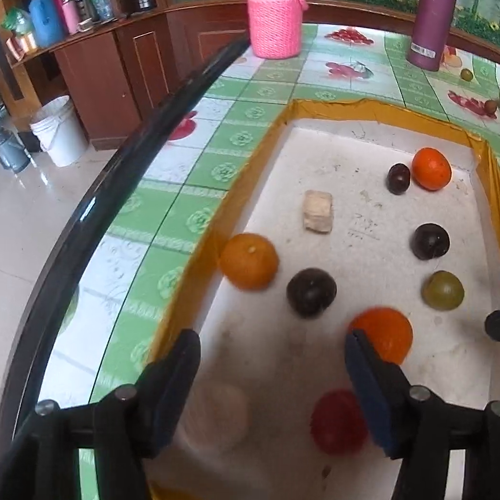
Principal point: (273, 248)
- Determine the vector, in inches, from the camera's origin to the pink yarn-wrapped jar, with components along x right, y down, z forward.
= (0.2, -12.9, 12.1)
